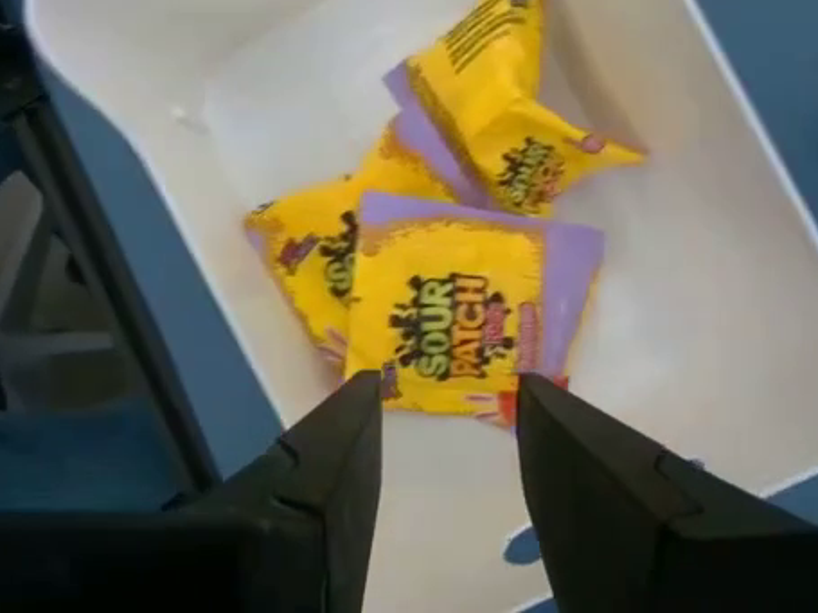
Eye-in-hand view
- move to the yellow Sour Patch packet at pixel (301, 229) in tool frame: 4.5 centimeters to the left, 0.5 centimeters up and 10.0 centimeters forward
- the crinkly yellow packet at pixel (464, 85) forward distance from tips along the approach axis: 8.8 centimeters
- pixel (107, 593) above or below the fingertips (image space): below
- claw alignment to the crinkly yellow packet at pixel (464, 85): 0.8 centimeters to the right and 5.2 centimeters up
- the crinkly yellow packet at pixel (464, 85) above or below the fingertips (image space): above
